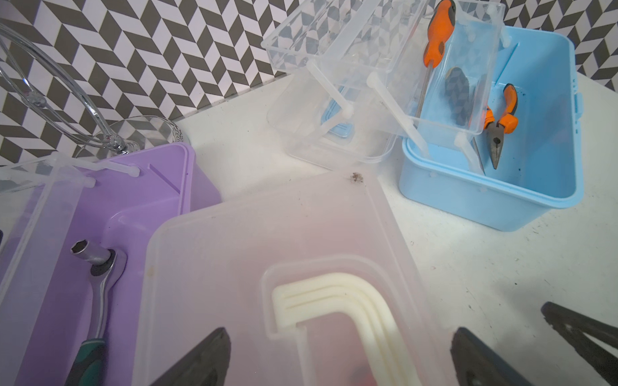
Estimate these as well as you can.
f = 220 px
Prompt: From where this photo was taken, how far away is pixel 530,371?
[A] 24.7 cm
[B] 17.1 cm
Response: B

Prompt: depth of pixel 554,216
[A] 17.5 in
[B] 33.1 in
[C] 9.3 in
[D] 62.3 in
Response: C

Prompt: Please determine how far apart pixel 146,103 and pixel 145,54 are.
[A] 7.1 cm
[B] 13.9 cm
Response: A

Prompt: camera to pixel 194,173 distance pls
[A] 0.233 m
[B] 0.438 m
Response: A

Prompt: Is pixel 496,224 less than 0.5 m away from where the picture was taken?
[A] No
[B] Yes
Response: B

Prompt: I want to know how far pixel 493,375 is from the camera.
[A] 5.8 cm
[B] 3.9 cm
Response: A

